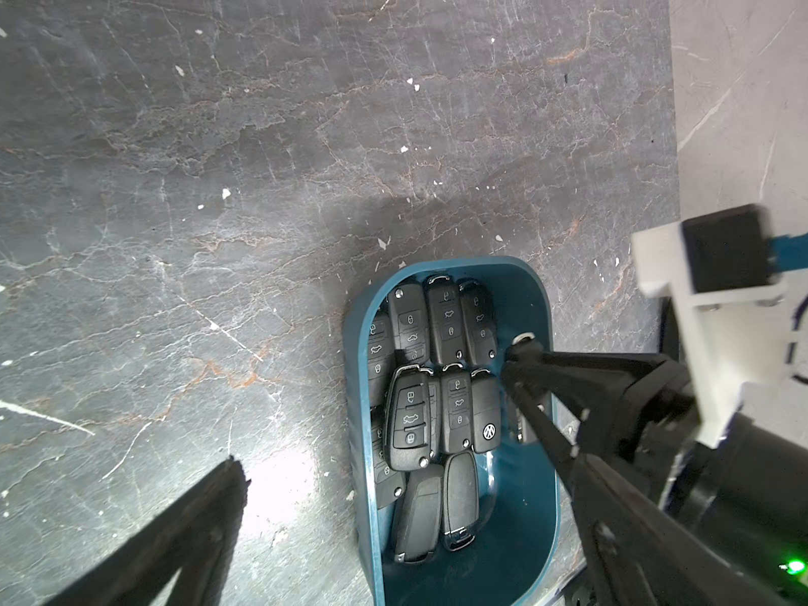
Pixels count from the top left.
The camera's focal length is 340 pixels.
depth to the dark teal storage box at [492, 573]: 0.274 m.
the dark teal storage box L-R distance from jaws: Right 0.068 m.
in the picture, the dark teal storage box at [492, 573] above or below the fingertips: Below.
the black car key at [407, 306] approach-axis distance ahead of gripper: 0.162 m.
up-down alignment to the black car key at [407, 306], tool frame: Down 0.038 m.
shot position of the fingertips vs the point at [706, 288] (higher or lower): Lower.
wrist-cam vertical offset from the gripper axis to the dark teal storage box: Down 0.227 m.
